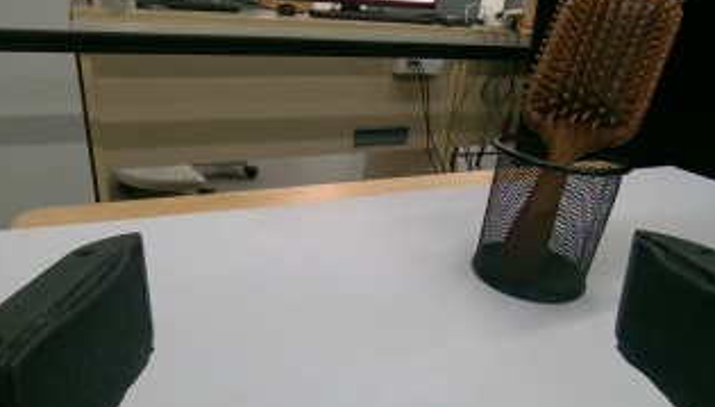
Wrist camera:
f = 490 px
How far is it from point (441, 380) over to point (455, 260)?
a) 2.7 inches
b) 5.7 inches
b) 5.7 inches
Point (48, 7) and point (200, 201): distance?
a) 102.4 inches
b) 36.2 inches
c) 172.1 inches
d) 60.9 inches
b) 36.2 inches
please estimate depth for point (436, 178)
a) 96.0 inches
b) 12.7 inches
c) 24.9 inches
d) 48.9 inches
c) 24.9 inches
